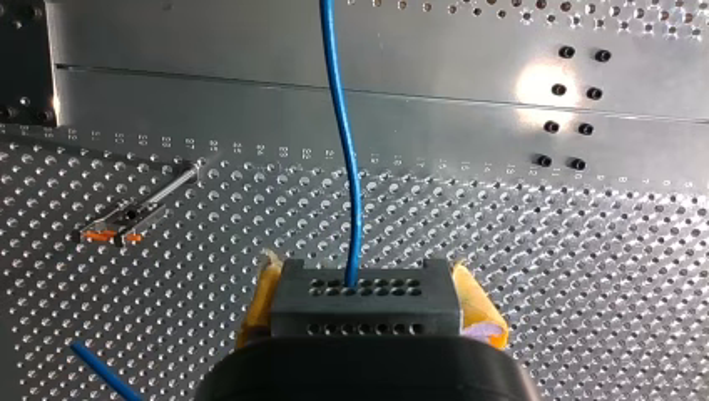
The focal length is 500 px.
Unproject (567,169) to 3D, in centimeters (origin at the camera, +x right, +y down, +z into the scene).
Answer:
(18.5, -4.0, 44.4)

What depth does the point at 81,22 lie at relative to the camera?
403 mm

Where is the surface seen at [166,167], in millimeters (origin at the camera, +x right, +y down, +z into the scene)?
(-166, -41, 440)

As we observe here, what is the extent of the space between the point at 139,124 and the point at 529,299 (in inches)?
15.33

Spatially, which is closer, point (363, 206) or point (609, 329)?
point (363, 206)

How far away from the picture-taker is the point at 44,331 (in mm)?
490

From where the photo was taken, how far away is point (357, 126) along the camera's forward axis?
0.431 metres

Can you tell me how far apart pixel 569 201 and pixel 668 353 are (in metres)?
0.200

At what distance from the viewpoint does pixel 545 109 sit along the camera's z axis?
0.428 m

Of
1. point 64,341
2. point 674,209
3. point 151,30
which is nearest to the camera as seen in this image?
point 151,30

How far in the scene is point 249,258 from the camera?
18.43 inches

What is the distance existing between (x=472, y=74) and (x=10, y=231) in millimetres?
432

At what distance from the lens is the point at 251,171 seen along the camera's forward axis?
1.452ft

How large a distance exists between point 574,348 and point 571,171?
182mm

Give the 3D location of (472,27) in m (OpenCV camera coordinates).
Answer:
(0.093, -0.151, 0.407)

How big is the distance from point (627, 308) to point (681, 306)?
2.04 inches

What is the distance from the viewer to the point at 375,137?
0.434 m

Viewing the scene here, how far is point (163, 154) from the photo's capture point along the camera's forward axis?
437mm

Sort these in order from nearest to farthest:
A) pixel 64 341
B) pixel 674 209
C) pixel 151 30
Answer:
1. pixel 151 30
2. pixel 674 209
3. pixel 64 341

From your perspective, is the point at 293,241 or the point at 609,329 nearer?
the point at 293,241

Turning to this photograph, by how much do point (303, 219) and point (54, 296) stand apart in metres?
0.250

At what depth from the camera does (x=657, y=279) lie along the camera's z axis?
1.569 ft
